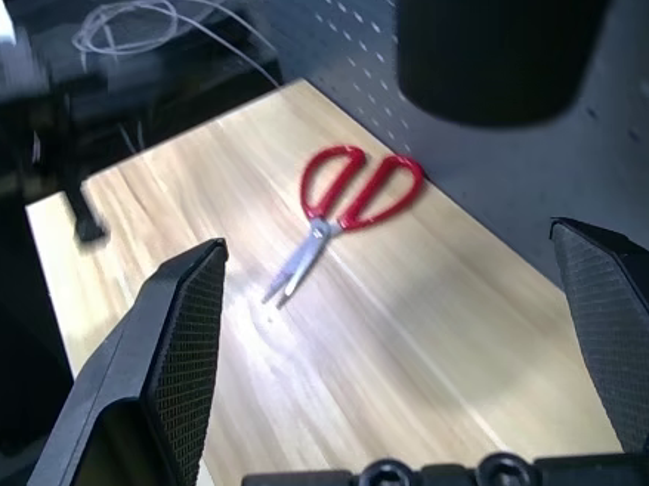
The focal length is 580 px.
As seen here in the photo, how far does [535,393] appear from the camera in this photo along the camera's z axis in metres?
0.304

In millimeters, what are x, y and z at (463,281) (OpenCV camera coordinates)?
(86, 24, 359)

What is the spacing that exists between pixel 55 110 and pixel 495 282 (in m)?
0.254

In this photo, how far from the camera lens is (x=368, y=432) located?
1.008 feet

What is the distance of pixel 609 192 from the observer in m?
0.262

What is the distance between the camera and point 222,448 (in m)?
0.318

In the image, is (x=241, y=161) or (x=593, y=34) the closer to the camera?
(x=593, y=34)

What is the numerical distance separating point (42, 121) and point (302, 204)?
0.680 ft

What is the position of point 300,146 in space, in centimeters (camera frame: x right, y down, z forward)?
(-1.9, -7.9, 47.7)

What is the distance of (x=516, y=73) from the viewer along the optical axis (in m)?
0.139

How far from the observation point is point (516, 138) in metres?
0.302

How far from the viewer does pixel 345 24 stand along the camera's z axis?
41.5 centimetres

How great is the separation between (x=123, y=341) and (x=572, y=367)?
0.906ft

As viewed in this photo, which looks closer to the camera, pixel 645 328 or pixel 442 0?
pixel 645 328

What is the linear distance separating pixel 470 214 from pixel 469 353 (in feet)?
0.348

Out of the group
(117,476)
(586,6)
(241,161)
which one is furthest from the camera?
(241,161)

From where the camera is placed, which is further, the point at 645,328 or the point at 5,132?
the point at 5,132

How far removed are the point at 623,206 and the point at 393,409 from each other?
15.4 cm

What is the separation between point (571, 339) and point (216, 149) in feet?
1.042

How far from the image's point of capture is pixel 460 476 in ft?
0.210

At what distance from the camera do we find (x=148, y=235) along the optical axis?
0.442 m

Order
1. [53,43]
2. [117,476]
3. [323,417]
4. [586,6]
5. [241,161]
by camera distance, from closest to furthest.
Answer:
[117,476]
[586,6]
[323,417]
[241,161]
[53,43]

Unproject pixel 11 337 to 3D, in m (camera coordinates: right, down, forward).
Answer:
(-0.386, 0.116, 0.747)
